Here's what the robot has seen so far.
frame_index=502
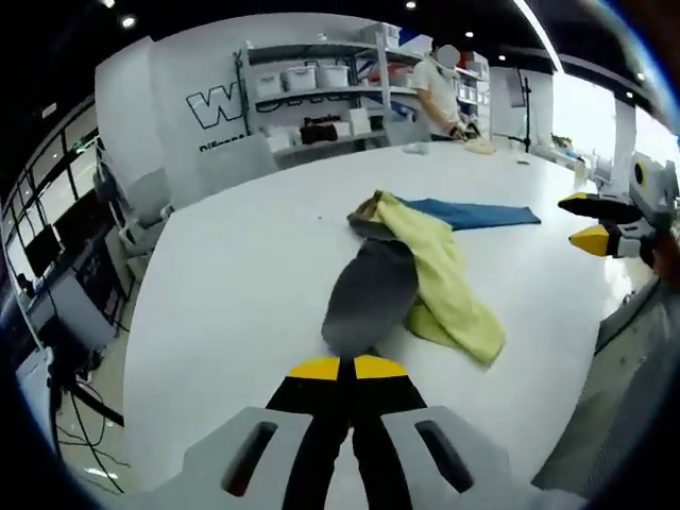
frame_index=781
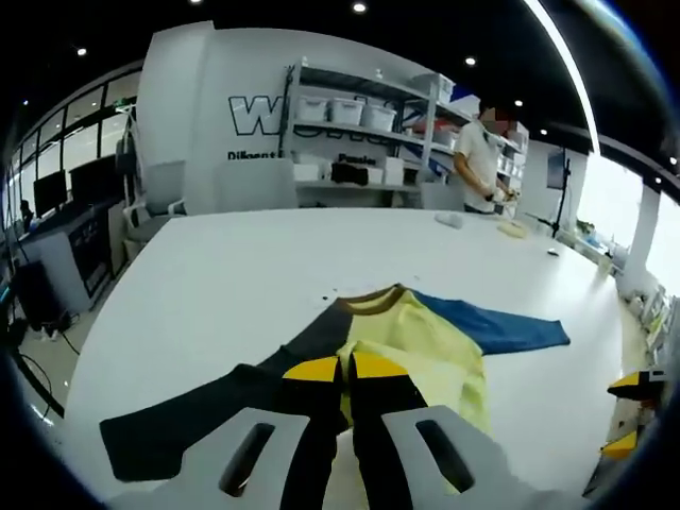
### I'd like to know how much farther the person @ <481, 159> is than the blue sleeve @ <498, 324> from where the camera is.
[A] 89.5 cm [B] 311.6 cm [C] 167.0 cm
A

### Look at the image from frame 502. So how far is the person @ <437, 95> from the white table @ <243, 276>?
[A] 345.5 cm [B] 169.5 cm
B

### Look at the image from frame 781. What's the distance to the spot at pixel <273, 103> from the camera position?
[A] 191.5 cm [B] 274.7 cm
A

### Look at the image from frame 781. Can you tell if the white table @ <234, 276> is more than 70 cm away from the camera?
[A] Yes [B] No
B

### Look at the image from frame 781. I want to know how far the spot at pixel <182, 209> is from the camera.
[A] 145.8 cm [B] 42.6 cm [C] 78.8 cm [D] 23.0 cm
A

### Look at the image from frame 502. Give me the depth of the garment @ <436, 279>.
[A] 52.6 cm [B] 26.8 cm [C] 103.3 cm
B

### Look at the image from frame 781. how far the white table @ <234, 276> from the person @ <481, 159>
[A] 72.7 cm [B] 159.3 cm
B

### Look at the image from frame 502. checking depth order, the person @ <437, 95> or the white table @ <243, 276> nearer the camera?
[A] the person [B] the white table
B

